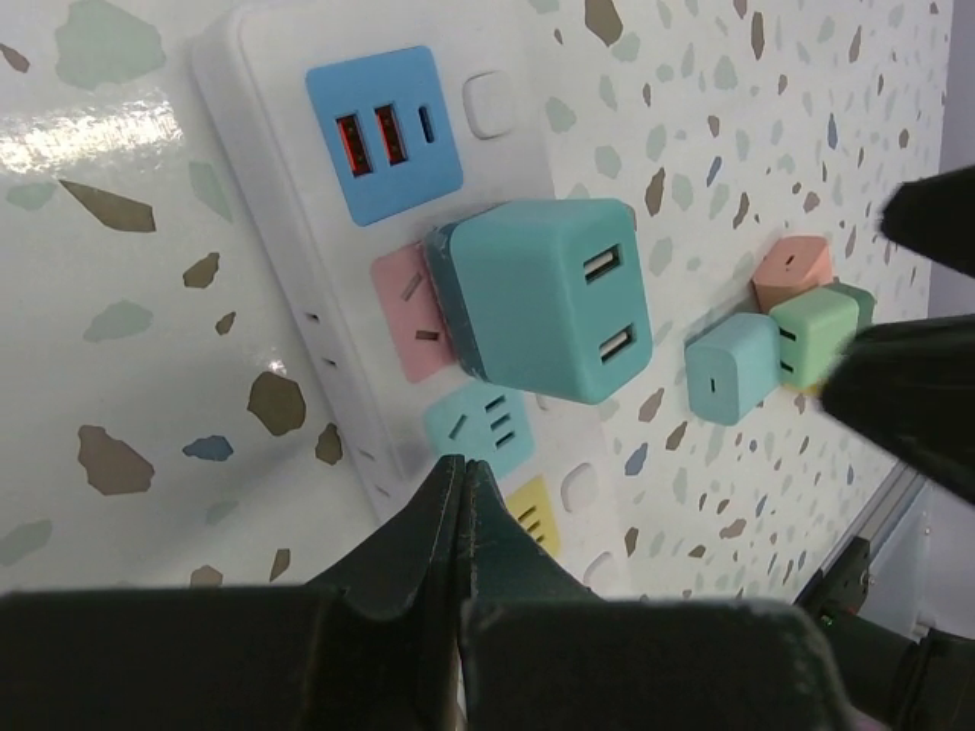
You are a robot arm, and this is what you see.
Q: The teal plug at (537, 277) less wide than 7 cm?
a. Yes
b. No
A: a
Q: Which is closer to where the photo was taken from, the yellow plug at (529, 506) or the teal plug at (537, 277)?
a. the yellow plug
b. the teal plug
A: b
